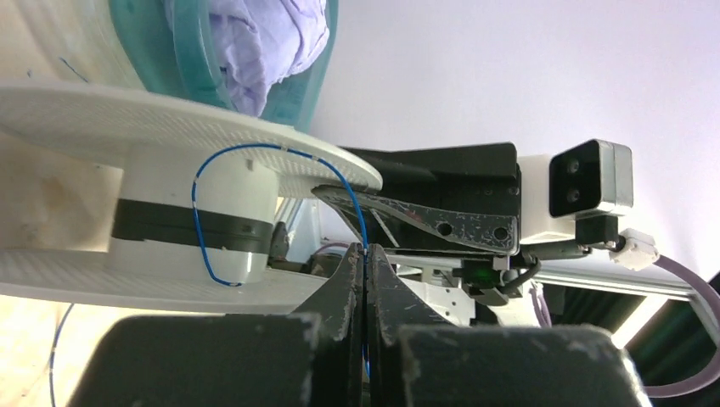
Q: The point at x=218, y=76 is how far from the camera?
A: approximately 0.238 m
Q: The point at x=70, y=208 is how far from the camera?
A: approximately 0.236 m
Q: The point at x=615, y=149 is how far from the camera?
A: approximately 0.203 m
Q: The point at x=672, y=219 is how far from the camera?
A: approximately 0.774 m
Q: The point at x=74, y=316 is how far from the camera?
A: approximately 0.248 m
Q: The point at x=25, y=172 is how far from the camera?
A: approximately 0.205 m
